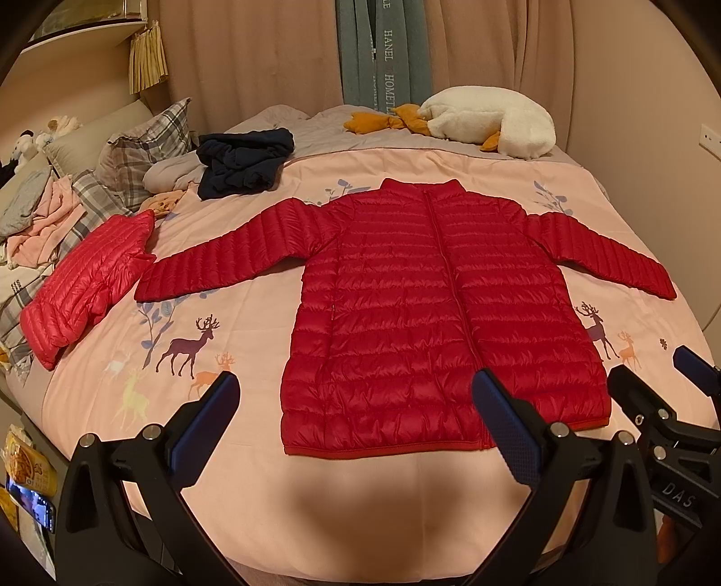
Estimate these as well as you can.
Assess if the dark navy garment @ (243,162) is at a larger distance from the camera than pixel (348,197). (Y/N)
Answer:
Y
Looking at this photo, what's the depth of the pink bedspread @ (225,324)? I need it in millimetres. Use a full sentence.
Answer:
Measured from the camera, the pink bedspread @ (225,324) is 388 mm away.
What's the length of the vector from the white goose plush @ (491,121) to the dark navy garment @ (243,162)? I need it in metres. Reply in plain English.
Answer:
Straight-line distance, the white goose plush @ (491,121) to the dark navy garment @ (243,162): 0.776 m.
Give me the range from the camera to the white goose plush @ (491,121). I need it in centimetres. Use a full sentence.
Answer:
The camera is separated from the white goose plush @ (491,121) by 69.0 cm.
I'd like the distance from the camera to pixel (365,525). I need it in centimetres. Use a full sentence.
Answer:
The camera is separated from pixel (365,525) by 19.1 cm.
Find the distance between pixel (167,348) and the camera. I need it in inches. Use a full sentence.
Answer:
Seen from the camera, pixel (167,348) lies at a depth of 14.1 in.
